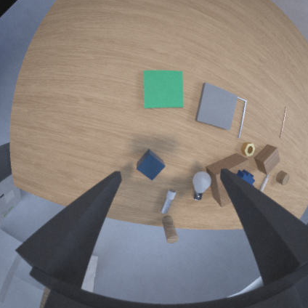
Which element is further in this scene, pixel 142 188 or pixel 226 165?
pixel 142 188

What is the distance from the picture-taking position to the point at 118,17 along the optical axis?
15.7 cm

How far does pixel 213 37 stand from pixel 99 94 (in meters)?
0.224

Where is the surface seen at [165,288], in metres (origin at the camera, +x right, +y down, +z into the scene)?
(0.113, 2.084, 1.459)

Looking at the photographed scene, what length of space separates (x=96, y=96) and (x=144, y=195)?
0.621ft

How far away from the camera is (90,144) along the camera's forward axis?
216mm

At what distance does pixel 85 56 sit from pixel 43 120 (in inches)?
5.15

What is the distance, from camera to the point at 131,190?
0.245 m

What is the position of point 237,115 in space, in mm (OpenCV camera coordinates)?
(153, -77, 222)

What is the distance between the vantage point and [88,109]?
20.0 centimetres

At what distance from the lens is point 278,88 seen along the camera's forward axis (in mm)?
209

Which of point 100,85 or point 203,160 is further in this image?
point 203,160

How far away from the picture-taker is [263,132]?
0.237 metres

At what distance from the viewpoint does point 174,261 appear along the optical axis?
121.0cm

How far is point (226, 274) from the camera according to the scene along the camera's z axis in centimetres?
157.6

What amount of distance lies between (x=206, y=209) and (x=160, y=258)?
4.297ft

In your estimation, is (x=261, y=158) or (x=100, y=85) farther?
(x=261, y=158)
